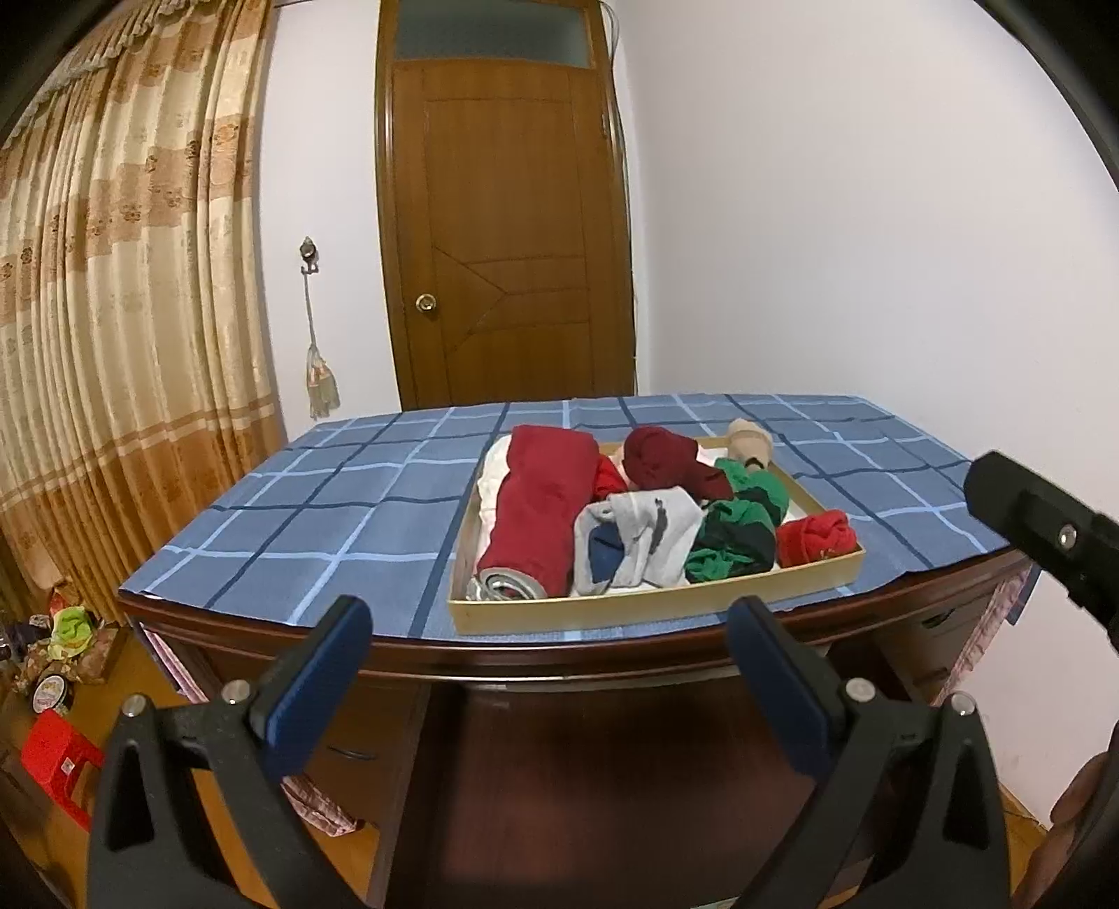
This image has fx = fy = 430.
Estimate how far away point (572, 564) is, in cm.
28.7
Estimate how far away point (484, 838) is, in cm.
24.4
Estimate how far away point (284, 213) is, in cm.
100.0
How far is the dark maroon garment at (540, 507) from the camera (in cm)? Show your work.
Real size ≈ 5.7 cm
Edge pixels: (497, 497), (575, 516)
Size in the image = sqrt((575 - 497)^2 + (516 - 497)^2) = 80 px
Depth = focal length * real size / size in the image = 430 * 5.7 / 80 = 30.6 cm
